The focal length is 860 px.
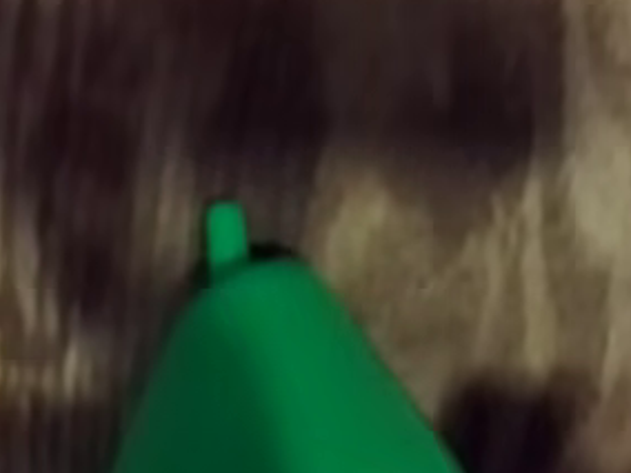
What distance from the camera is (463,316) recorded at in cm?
17.6

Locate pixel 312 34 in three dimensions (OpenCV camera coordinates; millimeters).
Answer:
(-1, -40, 168)

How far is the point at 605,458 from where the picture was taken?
17.9cm

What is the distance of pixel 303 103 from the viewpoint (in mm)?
170

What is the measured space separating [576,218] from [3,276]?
0.121m

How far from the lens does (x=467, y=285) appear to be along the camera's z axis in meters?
0.175

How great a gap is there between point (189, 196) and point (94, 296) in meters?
0.030

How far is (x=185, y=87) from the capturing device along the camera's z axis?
16.9 centimetres

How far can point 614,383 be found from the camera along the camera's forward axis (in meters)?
0.177

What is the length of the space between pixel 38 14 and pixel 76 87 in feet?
0.058

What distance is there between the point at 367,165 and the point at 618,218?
54mm

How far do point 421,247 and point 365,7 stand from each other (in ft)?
0.163

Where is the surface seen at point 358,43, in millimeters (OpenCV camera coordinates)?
(9, -38, 168)

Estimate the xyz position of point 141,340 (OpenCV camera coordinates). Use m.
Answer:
(-0.037, 0.022, 0.177)

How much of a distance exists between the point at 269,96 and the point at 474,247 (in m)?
0.051

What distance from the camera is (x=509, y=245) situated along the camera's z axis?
0.174 meters

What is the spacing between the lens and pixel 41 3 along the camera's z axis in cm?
16.7

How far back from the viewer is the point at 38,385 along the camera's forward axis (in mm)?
180
